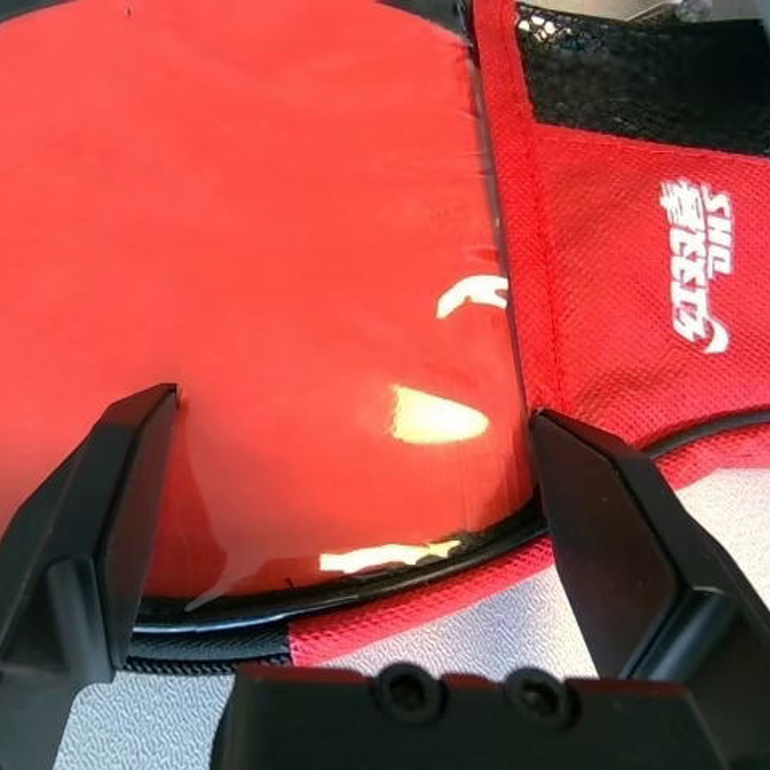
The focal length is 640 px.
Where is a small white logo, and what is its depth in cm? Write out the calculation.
Location: (698, 212)
Endpoints: (670, 269), (731, 263)
Span in pixels = √((731 - 670)² + (269 - 263)²) = 61 px
Real span ≈ 1.4 cm
Depth = focal length × real span / span in pixels = 640 × 1.4 / 61 = 14.7 cm
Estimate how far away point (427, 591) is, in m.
0.124
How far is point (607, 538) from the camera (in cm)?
9.4
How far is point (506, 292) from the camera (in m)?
0.143
